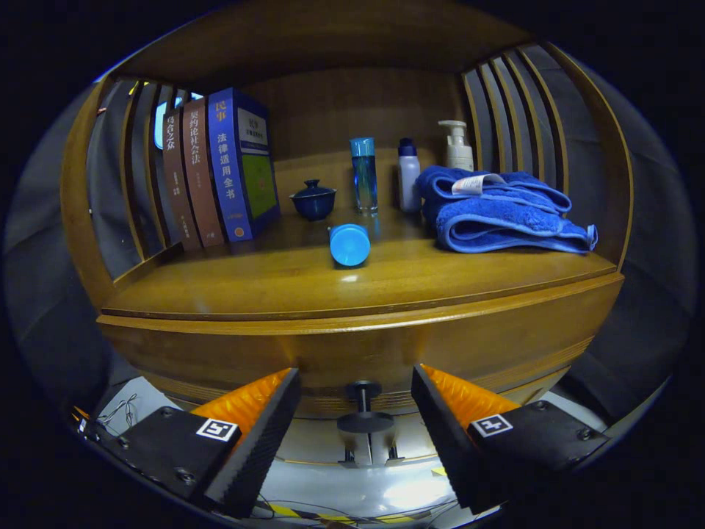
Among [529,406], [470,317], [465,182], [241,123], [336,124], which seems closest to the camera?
[529,406]

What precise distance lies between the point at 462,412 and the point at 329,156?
473 mm

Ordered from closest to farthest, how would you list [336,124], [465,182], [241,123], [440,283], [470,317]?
[470,317] < [440,283] < [465,182] < [241,123] < [336,124]

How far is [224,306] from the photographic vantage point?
0.483ft

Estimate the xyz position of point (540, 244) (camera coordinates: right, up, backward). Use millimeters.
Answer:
(179, 25, -177)

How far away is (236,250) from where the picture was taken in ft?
0.900

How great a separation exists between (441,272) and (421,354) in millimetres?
69

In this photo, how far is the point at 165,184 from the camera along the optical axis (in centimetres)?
25.7

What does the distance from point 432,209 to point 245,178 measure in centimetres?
25.7

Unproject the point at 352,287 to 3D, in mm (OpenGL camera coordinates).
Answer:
(0, -18, -159)

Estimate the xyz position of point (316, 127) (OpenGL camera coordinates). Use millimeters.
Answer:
(-70, 306, -392)

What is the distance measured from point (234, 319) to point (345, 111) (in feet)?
1.490

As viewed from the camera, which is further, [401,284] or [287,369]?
[401,284]

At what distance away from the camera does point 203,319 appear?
0.136 m

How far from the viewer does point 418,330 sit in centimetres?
12.2

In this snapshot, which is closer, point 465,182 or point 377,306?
point 377,306

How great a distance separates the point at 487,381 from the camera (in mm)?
142

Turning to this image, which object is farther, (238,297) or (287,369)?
(238,297)

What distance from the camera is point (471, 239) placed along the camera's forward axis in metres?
0.194

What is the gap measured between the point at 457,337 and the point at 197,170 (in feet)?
1.218

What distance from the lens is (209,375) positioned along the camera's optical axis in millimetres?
138

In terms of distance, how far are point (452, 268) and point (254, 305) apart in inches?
5.70

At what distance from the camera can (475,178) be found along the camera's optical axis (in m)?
0.181
